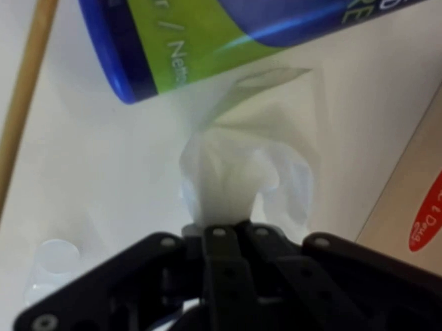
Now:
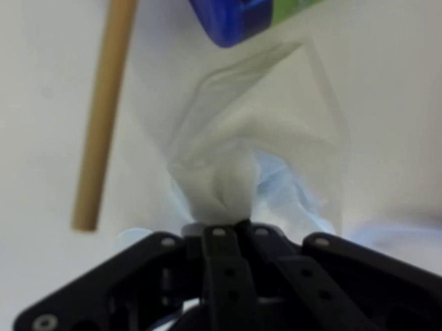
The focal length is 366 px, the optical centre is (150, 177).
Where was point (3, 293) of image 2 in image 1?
out of view
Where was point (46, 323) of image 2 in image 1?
on the gripper
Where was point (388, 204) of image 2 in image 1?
hidden
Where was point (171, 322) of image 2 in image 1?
on the gripper
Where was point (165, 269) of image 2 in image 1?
on the gripper
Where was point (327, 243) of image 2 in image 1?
on the gripper
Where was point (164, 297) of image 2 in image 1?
on the gripper
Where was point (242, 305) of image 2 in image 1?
on the gripper
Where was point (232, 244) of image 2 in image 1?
on the gripper
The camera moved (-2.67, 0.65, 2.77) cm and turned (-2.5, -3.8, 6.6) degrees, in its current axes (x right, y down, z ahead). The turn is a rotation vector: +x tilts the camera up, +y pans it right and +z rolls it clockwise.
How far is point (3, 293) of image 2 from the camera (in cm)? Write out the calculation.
Match in image 1: out of view, so can't triangulate
Estimated depth ~ 19.6 cm
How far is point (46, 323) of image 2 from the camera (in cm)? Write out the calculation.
Match in image 1: it moves with the camera, so can't triangulate
Estimated depth ~ 8.6 cm
